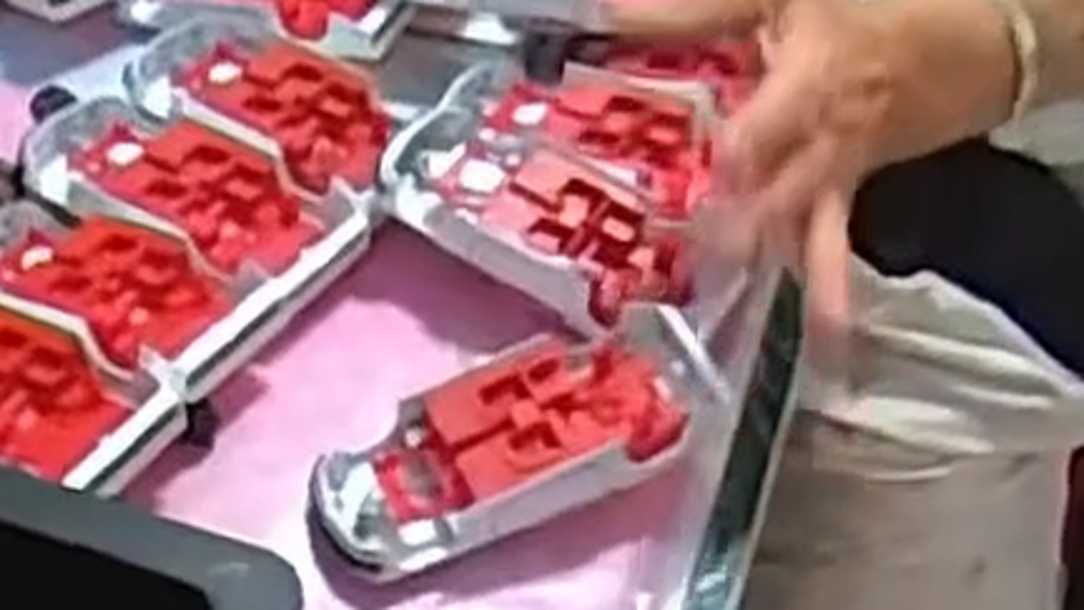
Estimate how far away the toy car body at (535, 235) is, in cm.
61.7
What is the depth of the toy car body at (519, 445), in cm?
55.7
